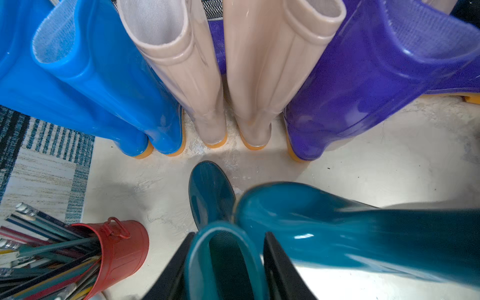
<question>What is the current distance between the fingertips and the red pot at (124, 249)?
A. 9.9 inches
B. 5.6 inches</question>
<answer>A</answer>
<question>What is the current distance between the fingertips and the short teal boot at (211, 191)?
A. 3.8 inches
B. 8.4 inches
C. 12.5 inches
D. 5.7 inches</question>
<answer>B</answer>
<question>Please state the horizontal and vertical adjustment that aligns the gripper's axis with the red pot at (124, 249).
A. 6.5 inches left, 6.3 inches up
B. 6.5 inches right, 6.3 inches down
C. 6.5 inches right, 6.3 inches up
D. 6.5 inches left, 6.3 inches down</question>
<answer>D</answer>
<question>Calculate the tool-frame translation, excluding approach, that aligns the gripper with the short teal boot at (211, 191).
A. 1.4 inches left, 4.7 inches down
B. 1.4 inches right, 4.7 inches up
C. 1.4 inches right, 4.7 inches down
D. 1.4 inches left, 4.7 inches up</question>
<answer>A</answer>
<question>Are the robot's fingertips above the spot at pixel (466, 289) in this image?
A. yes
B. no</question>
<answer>A</answer>
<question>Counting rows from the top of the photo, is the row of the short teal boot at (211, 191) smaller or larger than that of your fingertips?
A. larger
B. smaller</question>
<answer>B</answer>
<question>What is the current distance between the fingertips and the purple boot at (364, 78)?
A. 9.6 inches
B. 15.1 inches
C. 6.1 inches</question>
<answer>C</answer>
